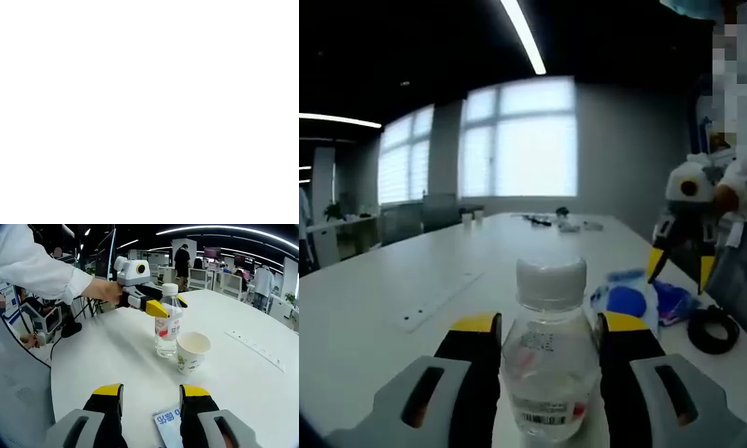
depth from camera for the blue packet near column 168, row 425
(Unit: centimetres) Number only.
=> 15.1
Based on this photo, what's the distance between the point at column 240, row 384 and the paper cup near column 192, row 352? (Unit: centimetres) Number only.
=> 16.8
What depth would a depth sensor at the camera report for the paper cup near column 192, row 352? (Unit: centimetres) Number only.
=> 19.9
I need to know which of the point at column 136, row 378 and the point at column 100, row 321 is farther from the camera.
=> point at column 100, row 321
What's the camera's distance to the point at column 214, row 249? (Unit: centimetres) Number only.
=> 226.6
